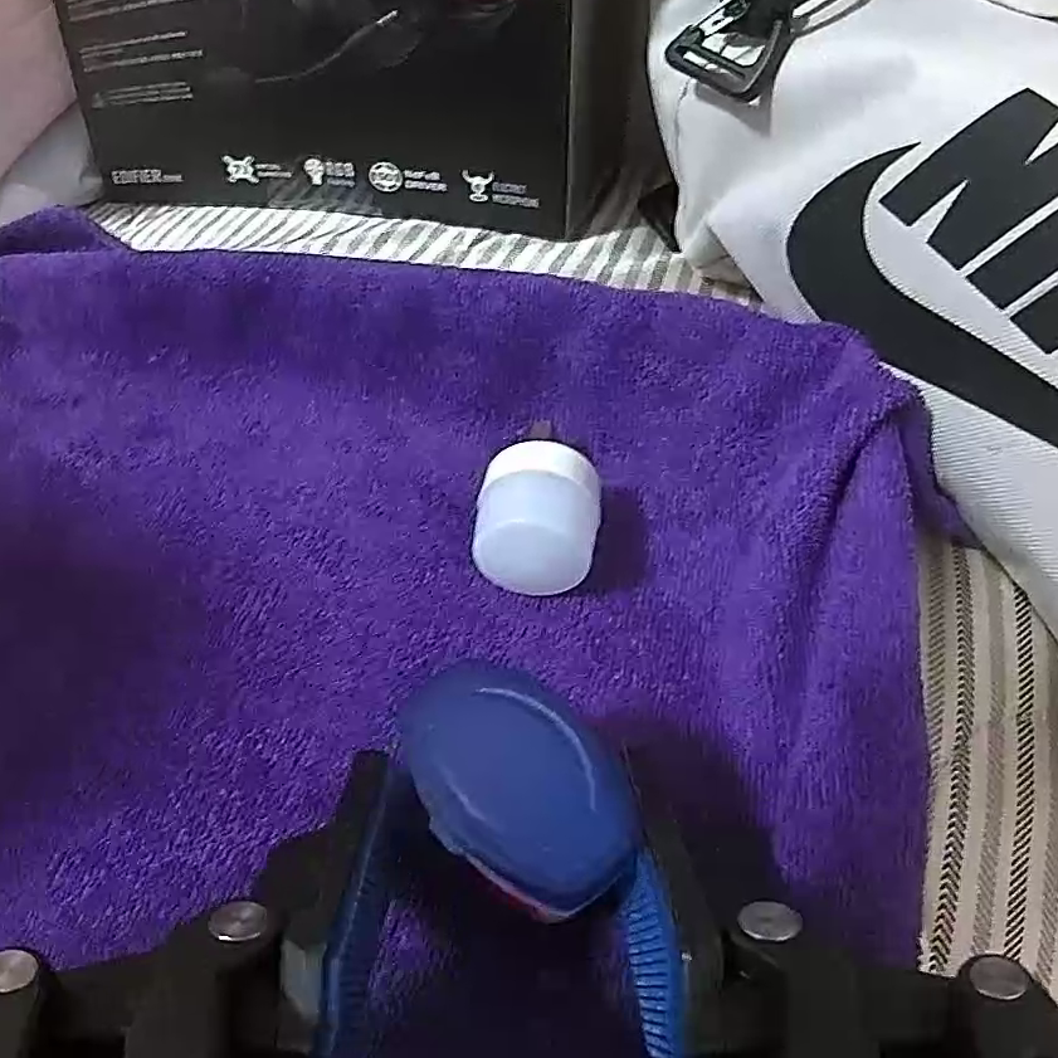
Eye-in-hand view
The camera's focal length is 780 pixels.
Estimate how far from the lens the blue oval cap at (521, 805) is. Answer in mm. about 92 millimetres
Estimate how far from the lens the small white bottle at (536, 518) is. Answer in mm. about 138 millimetres
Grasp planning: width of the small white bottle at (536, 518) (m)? about 0.023 metres
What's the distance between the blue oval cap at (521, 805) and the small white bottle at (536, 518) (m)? about 0.060 metres
